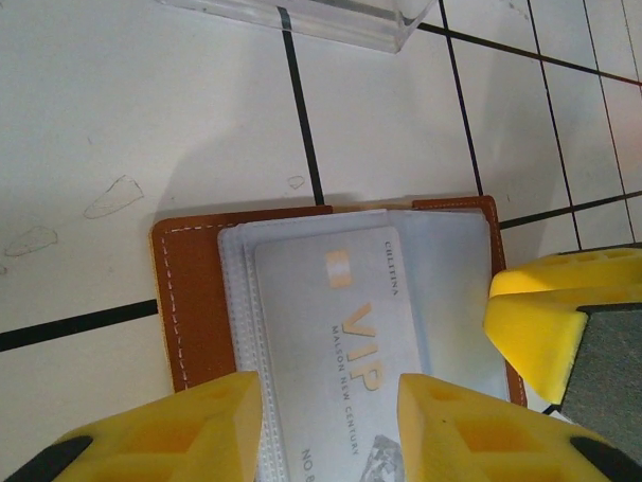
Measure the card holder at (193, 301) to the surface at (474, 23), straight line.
About 210 mm.
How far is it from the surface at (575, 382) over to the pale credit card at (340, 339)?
75 mm or so.
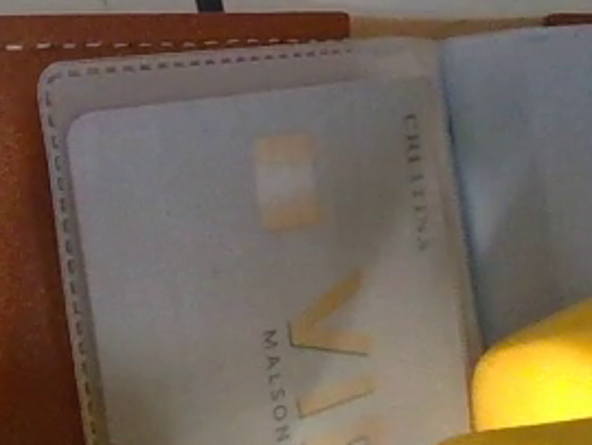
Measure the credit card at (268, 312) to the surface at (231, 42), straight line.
About 33 mm.
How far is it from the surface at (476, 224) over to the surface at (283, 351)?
38 mm or so.
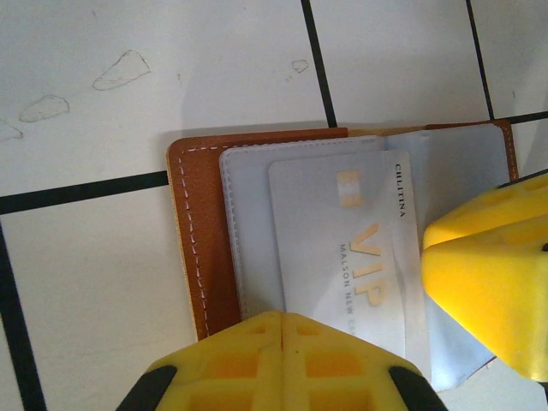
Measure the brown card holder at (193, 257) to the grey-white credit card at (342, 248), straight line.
About 45 mm.
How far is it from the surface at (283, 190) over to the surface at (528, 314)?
66 mm or so.
